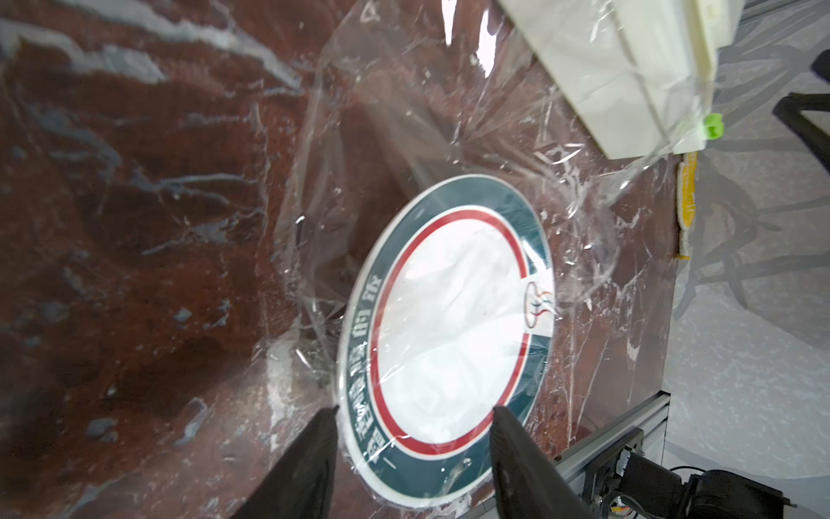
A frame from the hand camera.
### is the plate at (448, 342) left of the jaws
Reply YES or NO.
NO.

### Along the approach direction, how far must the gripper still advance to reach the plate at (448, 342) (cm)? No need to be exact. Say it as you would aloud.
Seven centimetres.

